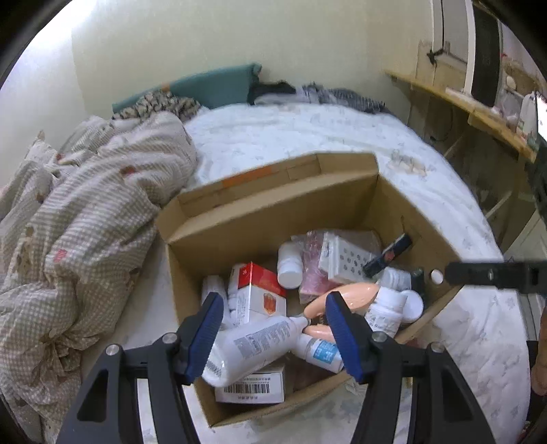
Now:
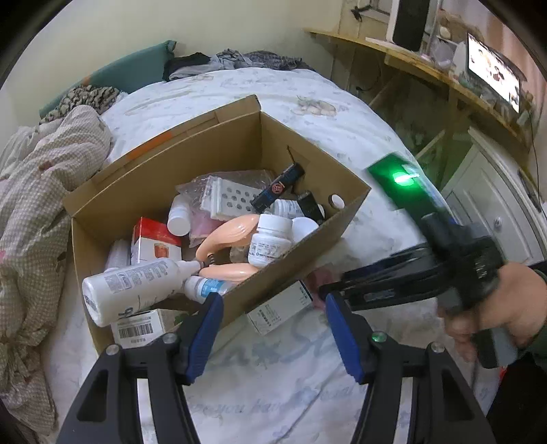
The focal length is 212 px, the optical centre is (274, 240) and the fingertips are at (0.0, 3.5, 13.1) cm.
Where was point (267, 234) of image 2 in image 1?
[386, 307]
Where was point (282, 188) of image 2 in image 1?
[392, 257]
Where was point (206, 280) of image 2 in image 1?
[320, 343]
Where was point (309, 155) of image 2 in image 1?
[422, 230]
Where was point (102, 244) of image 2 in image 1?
[193, 276]
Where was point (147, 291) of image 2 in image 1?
[272, 354]
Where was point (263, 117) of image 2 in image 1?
[380, 179]
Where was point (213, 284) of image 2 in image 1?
[328, 348]
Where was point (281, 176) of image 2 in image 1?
[393, 244]
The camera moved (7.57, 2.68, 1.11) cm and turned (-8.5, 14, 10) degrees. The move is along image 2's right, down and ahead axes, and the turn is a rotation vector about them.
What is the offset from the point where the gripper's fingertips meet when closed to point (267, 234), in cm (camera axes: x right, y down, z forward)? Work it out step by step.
Match in image 1: (386, 307)
Lens distortion: too large to triangulate
Depth by eye ≈ 19.2 cm
Right of the camera = (x - centre x) × depth / focal length = (267 - 274) × 19.2 / 212 = -0.6 cm
Down from the camera = (y - centre y) × depth / focal length = (234 - 240) × 19.2 / 212 = -0.5 cm
From the fingertips = (right, down, depth) - fingertips = (-0.6, -0.5, 19.2) - (0.0, 3.5, 13.1) = (-0.6, -4.0, 6.1) cm
Between the fingers? no
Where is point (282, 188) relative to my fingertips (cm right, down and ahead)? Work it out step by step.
Match in image 1: (392, 257)
Lens distortion: too large to triangulate
Depth by eye ≈ 25.2 cm
Right of the camera = (x - centre x) × depth / focal length = (282 - 274) × 25.2 / 212 = 1.0 cm
Down from the camera = (y - centre y) × depth / focal length = (188 - 240) × 25.2 / 212 = -6.2 cm
From the fingertips = (right, down, depth) - fingertips = (1.0, -6.2, 25.2) - (0.0, 3.5, 13.1) = (1.0, -9.7, 12.1) cm
Between the fingers? no
